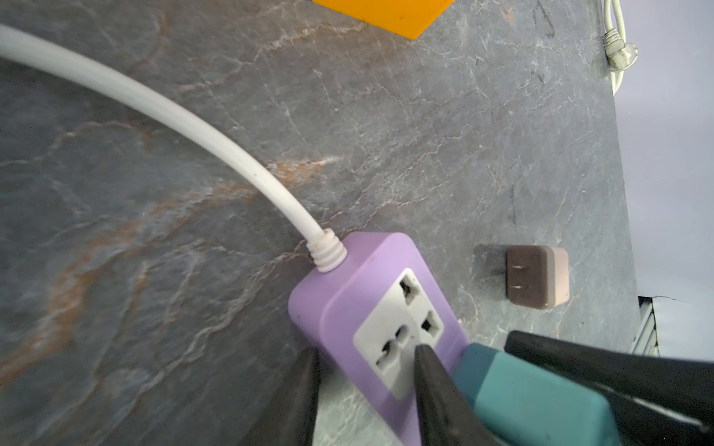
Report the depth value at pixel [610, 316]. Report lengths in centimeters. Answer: 32.2 cm
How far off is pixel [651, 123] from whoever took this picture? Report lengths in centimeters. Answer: 38.4 cm
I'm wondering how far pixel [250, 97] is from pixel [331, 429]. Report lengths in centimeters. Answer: 13.5 cm
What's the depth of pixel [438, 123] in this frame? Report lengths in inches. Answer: 6.2 in
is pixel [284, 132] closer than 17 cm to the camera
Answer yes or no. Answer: yes
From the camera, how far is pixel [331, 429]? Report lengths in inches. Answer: 4.3 in
